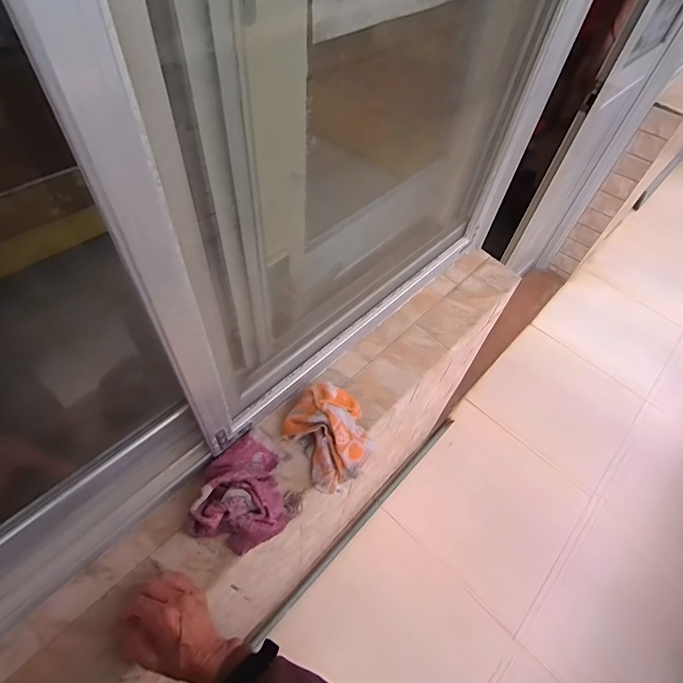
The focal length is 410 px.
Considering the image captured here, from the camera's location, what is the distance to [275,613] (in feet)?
4.11

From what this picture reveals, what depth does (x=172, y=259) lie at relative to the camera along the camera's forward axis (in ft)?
1.08

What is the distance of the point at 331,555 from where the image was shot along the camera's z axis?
138.0cm

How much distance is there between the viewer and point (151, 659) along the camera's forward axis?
0.45 meters

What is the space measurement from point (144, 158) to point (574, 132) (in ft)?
4.96

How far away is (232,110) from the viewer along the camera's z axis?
342mm

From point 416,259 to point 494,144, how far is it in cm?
24.9

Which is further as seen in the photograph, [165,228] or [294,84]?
[294,84]

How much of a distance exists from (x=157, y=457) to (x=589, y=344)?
103.98 inches

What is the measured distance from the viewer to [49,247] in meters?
1.85

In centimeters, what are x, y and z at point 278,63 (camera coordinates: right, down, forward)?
(-5.9, -26.1, 38.9)

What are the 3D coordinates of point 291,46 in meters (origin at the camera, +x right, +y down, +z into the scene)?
(-0.048, -0.281, 0.395)

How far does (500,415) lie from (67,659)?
1.99 metres

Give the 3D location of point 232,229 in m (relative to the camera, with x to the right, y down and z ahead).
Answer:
(-0.112, -0.115, 0.424)

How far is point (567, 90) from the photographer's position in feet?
6.47

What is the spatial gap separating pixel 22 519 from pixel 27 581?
9.3cm

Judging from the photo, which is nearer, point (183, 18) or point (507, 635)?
point (183, 18)

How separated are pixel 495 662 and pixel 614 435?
105.3 centimetres

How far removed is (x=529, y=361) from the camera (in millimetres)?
2212

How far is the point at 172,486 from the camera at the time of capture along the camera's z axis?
1.957ft

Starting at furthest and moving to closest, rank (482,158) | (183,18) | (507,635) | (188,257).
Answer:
(507,635) > (482,158) > (188,257) > (183,18)

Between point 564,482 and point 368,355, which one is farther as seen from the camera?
point 564,482

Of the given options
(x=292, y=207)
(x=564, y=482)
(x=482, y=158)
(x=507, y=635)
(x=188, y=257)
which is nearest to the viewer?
(x=188, y=257)
